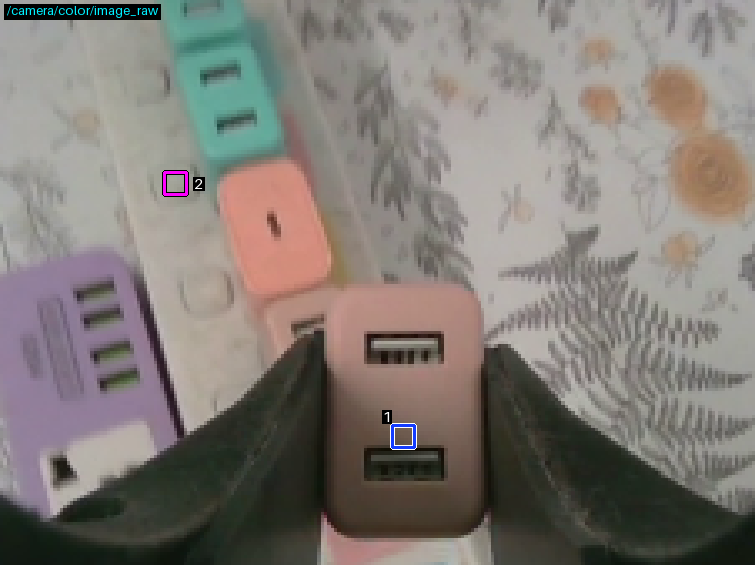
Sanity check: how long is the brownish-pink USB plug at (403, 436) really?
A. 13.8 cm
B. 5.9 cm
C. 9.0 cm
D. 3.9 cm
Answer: D.
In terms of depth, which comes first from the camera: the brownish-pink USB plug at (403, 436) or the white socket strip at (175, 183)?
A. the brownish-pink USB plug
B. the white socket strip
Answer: A.
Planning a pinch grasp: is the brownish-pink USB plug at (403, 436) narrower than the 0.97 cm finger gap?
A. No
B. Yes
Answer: A.
